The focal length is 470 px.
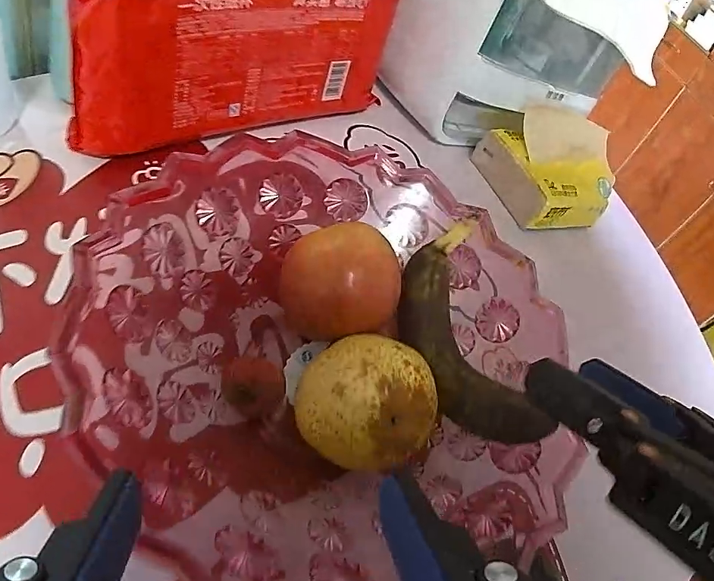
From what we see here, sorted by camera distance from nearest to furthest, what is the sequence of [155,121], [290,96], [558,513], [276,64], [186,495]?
1. [186,495]
2. [558,513]
3. [155,121]
4. [276,64]
5. [290,96]

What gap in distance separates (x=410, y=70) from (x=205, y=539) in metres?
0.445

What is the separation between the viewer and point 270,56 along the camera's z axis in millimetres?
324

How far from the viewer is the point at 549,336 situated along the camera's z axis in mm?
271

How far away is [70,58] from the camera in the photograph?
0.811 feet

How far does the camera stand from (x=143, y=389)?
0.190 metres

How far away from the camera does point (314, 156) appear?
286mm

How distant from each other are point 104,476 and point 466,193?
39.3 cm

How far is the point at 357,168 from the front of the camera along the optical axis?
29.8cm

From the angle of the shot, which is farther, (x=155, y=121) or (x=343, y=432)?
(x=155, y=121)

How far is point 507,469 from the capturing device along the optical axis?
232mm

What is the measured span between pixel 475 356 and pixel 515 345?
27 mm

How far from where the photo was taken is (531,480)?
220mm

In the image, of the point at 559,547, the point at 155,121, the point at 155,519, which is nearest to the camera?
the point at 155,519

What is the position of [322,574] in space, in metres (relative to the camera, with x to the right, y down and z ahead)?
(-0.010, 0.114, 0.165)

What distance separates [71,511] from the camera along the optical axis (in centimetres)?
17.6

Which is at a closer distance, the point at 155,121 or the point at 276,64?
the point at 155,121

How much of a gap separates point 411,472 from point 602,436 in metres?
0.130

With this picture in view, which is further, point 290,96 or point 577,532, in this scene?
point 290,96

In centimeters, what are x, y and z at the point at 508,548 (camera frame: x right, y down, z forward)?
(7.8, 11.5, 18.7)

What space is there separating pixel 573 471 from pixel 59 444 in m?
0.270

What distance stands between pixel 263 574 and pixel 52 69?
427 mm

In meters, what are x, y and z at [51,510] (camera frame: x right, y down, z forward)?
(-0.145, 0.105, 0.171)
